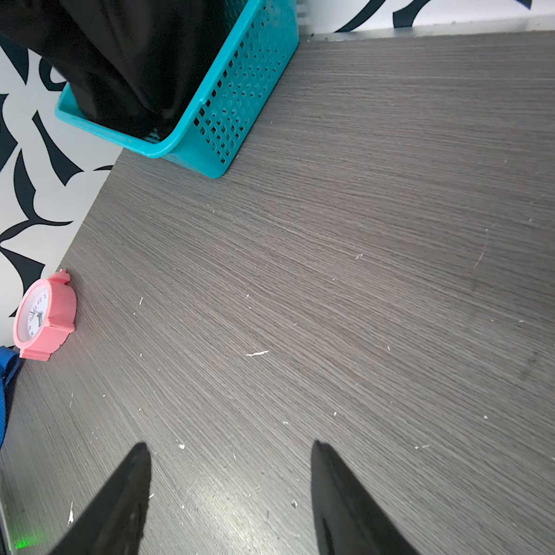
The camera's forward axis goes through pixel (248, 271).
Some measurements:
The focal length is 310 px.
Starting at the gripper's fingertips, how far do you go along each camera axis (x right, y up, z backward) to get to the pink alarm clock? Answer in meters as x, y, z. [-0.269, 0.011, -0.358]
